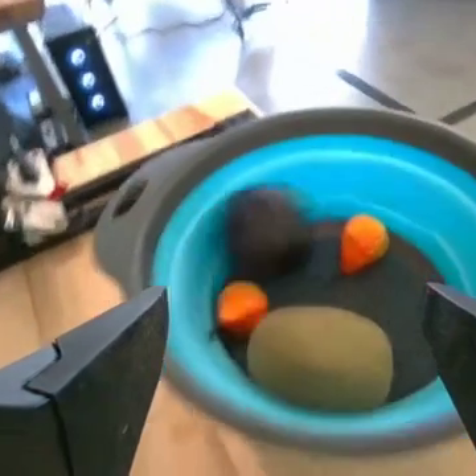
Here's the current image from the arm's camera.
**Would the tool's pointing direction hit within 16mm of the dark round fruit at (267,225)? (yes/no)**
No.

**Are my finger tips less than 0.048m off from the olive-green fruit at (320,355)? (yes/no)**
No.

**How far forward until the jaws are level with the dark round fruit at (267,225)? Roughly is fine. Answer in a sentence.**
The gripper's remaining advance to be level with the dark round fruit at (267,225) is 14cm.

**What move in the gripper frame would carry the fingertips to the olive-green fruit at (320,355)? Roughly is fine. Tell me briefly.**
It's 1cm to the right, 6cm down and 7cm forward.

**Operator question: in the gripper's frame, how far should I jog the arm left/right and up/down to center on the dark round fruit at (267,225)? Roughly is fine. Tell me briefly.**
The gripper should go 1cm to the left and 3cm down.

